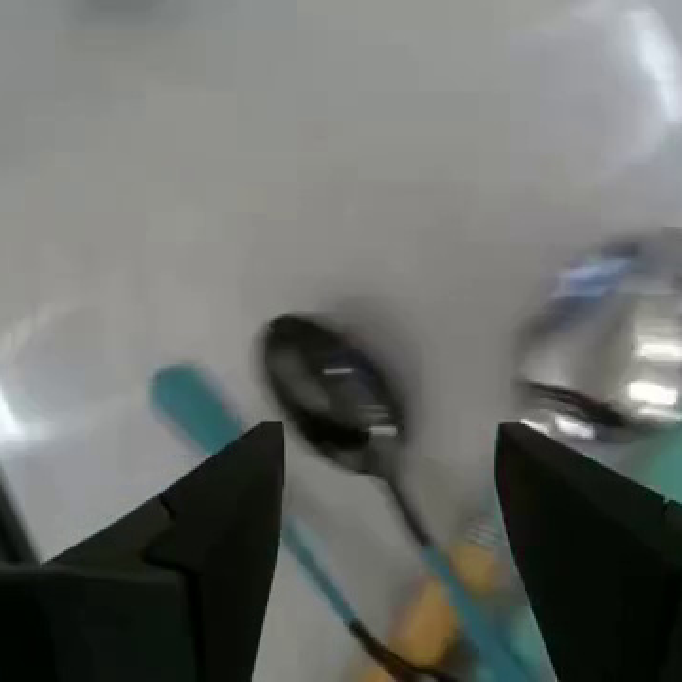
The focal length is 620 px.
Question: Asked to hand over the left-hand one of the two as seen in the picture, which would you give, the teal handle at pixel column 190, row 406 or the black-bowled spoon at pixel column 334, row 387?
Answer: The teal handle

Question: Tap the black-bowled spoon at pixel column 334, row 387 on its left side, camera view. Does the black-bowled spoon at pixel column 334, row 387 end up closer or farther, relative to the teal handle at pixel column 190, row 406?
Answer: Farther

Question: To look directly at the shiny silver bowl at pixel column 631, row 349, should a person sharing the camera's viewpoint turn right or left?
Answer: Right

